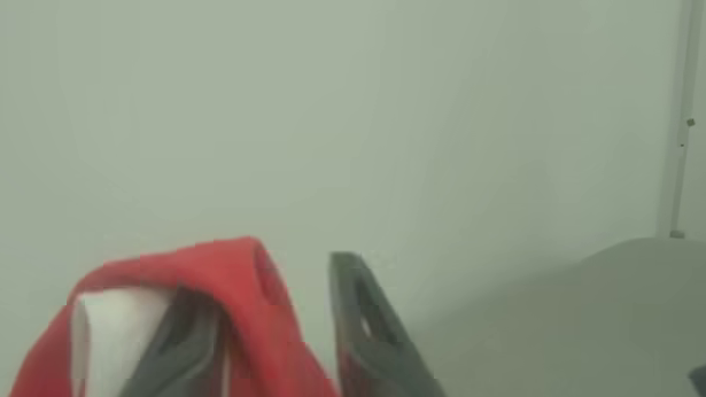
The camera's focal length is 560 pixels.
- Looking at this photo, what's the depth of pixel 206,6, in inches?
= 25.3
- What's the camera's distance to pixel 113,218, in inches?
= 24.0
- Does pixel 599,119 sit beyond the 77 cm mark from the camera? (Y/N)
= Y
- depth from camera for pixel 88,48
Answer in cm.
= 56.1
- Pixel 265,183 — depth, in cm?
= 74.2
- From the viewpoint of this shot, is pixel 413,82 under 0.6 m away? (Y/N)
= N
